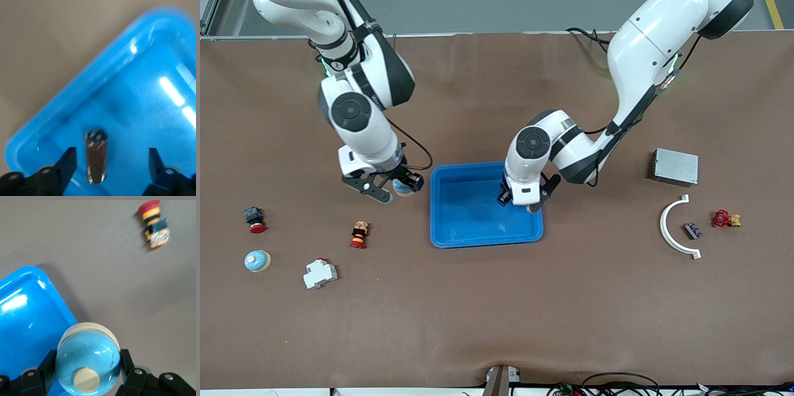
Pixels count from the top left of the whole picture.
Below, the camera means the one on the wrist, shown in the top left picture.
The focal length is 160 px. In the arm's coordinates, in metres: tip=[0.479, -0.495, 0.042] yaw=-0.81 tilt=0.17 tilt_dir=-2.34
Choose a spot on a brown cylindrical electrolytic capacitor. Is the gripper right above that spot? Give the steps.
Brown cylindrical electrolytic capacitor: at (96, 157)
Going straight down, the gripper lands at: (114, 139)
Gap right in the image ≈ -0.019 m
Gap up in the image ≈ -0.010 m
Image right, in the arm's axes = (cos(yaw), sin(yaw)) = (cos(-0.81), sin(-0.81)) = (0.689, -0.724)
Image up, in the arm's axes = (-sin(yaw), cos(yaw)) = (0.724, 0.689)
Move = gap right · image right + gap up · image up = -0.019 · (0.689, -0.724) + (-0.010) · (0.724, 0.689) = (-0.020, 0.007) m
New position = tip + move = (0.479, -0.495) + (-0.020, 0.007) = (0.459, -0.488) m
Distance to move = √((-0.020)² + 0.007²) = 0.021 m
Lined up (within 0.02 m)? 0.021 ≥ 0.02, so no
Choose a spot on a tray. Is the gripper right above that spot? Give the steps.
Tray: at (154, 110)
Going straight down, the gripper lands at: (114, 139)
Gap right in the image ≈ 0.051 m
Gap up in the image ≈ 0.039 m
Image right, in the arm's axes = (cos(yaw), sin(yaw)) = (cos(-0.81), sin(-0.81)) = (0.689, -0.724)
Image up, in the arm's axes = (-sin(yaw), cos(yaw)) = (0.724, 0.689)
Move = gap right · image right + gap up · image up = 0.051 · (0.689, -0.724) + 0.039 · (0.724, 0.689) = (0.063, -0.010) m
New position = tip + move = (0.479, -0.495) + (0.063, -0.010) = (0.542, -0.505) m
Distance to move = √(0.063² + (-0.010)²) = 0.064 m
Lined up (within 0.02 m)? 0.064 ≥ 0.02, so no
